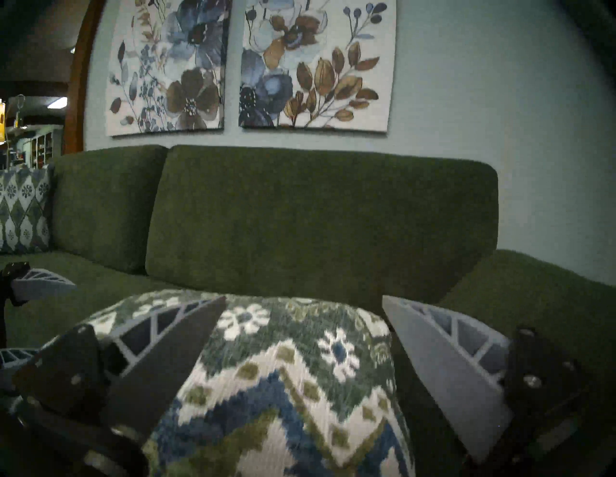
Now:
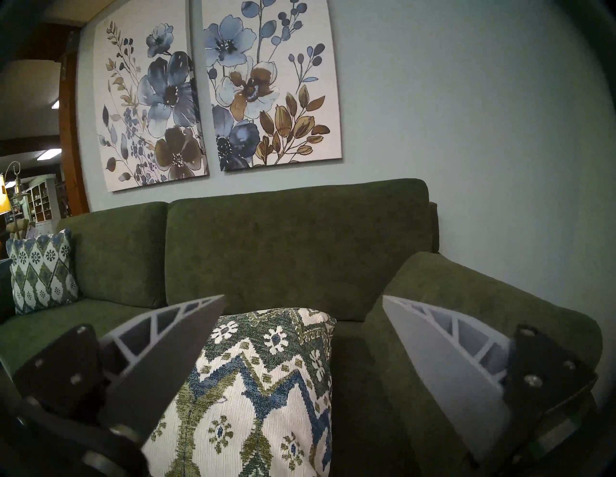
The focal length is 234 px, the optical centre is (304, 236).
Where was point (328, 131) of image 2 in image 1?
[376, 97]
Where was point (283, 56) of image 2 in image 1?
[337, 7]
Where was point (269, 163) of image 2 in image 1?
[298, 124]
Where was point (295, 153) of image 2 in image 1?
[331, 116]
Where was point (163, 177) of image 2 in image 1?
[169, 125]
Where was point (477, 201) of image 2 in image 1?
[525, 210]
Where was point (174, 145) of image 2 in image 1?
[190, 89]
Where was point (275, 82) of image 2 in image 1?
[322, 33]
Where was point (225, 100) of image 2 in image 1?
[259, 45]
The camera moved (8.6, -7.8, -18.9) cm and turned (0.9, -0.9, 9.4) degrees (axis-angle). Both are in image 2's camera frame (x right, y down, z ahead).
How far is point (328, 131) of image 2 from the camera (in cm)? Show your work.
In image 1: (376, 97)
Lens distortion: too large to triangulate
Estimated depth ≈ 101.3 cm
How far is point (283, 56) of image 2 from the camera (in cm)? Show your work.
In image 1: (337, 7)
Lens distortion: too large to triangulate
Estimated depth ≈ 94.9 cm
